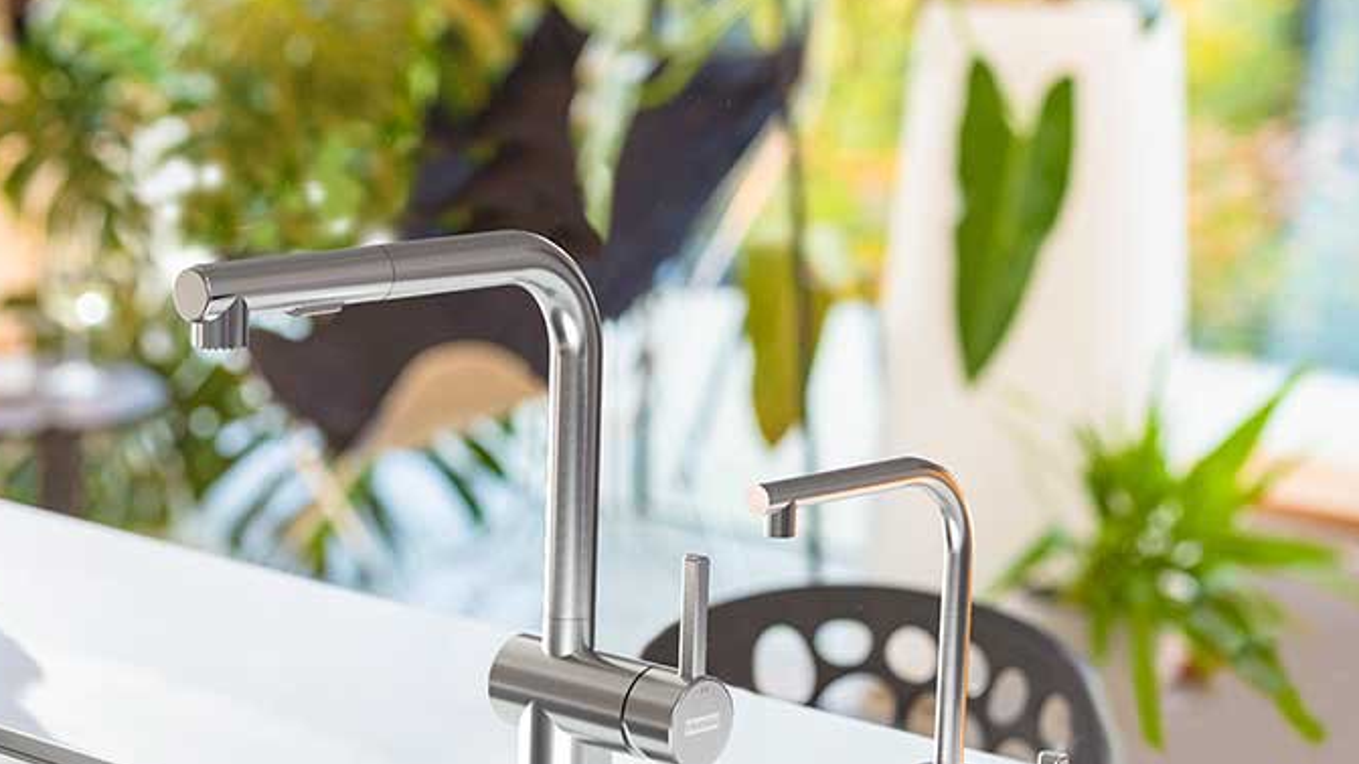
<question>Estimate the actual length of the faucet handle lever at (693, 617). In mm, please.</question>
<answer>I'd say 66 mm.</answer>
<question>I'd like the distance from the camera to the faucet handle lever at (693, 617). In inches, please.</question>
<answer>89.5 in from the camera.</answer>
